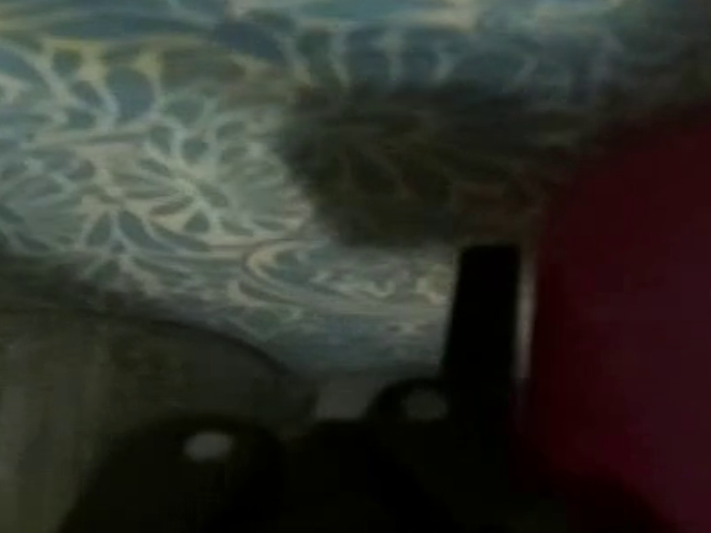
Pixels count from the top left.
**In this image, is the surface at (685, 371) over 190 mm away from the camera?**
no

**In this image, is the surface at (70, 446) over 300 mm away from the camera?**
no

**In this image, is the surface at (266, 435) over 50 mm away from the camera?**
yes

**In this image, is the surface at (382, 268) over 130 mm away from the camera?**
yes

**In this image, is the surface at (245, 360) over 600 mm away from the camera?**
no

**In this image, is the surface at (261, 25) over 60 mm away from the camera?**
yes

